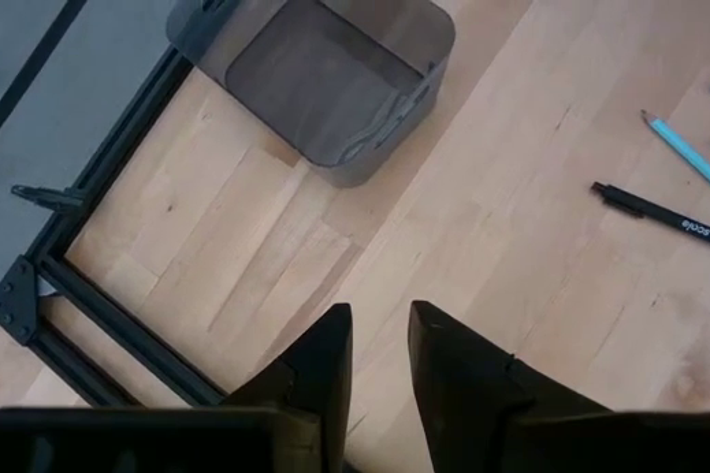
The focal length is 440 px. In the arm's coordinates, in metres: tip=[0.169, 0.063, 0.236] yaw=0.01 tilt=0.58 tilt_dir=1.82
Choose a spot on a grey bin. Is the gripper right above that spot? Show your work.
Grey bin: at (329, 63)
Spot straight below the gripper: (397, 339)
Offset right in the image ≈ -0.053 m
Offset up in the image ≈ 0.244 m
Image right, in the arm's axes = (cos(yaw), sin(yaw)) = (cos(0.01), sin(0.01)) = (1.000, 0.010)
Image up, in the arm's axes = (-sin(yaw), cos(yaw)) = (-0.010, 1.000)
Move = offset right × image right + offset up × image up = -0.053 × (1.000, 0.010) + 0.244 × (-0.010, 1.000) = (-0.055, 0.243) m
Goal = tip + move = (0.169, 0.063) + (-0.055, 0.243) = (0.114, 0.306) m
Distance to move = √((-0.055)² + 0.243²) = 0.249 m
Lined up (within 0.02 m)? 0.249 ≥ 0.02, so no
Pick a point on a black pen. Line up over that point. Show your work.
Black pen: at (621, 200)
Spot straight below the gripper: (397, 339)
Offset right in the image ≈ 0.169 m
Offset up in the image ≈ 0.100 m
Image right, in the arm's axes = (cos(yaw), sin(yaw)) = (cos(0.01), sin(0.01)) = (1.000, 0.010)
Image up, in the arm's axes = (-sin(yaw), cos(yaw)) = (-0.010, 1.000)
Move = offset right × image right + offset up × image up = 0.169 × (1.000, 0.010) + 0.100 × (-0.010, 1.000) = (0.168, 0.102) m
Goal = tip + move = (0.169, 0.063) + (0.168, 0.102) = (0.337, 0.165) m
Distance to move = √(0.168² + 0.102²) = 0.197 m
Lined up to begin with (within 0.02 m)? 0.197 ≥ 0.02, so no
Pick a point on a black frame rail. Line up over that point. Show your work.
Black frame rail: at (40, 265)
Spot straight below the gripper: (397, 339)
Offset right in the image ≈ -0.318 m
Offset up in the image ≈ 0.067 m
Image right, in the arm's axes = (cos(yaw), sin(yaw)) = (cos(0.01), sin(0.01)) = (1.000, 0.010)
Image up, in the arm's axes = (-sin(yaw), cos(yaw)) = (-0.010, 1.000)
Move = offset right × image right + offset up × image up = -0.318 × (1.000, 0.010) + 0.067 × (-0.010, 1.000) = (-0.319, 0.064) m
Goal = tip + move = (0.169, 0.063) + (-0.319, 0.064) = (-0.150, 0.127) m
Distance to move = √((-0.319)² + 0.064²) = 0.325 m
Lined up to begin with (within 0.02 m)? 0.325 ≥ 0.02, so no
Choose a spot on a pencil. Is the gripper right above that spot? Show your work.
Pencil: at (664, 130)
Spot straight below the gripper: (397, 339)
Offset right in the image ≈ 0.207 m
Offset up in the image ≈ 0.154 m
Image right, in the arm's axes = (cos(yaw), sin(yaw)) = (cos(0.01), sin(0.01)) = (1.000, 0.010)
Image up, in the arm's axes = (-sin(yaw), cos(yaw)) = (-0.010, 1.000)
Move = offset right × image right + offset up × image up = 0.207 × (1.000, 0.010) + 0.154 × (-0.010, 1.000) = (0.205, 0.156) m
Goal = tip + move = (0.169, 0.063) + (0.205, 0.156) = (0.374, 0.219) m
Distance to move = √(0.205² + 0.156²) = 0.258 m
Lined up (within 0.02 m)? 0.258 ≥ 0.02, so no
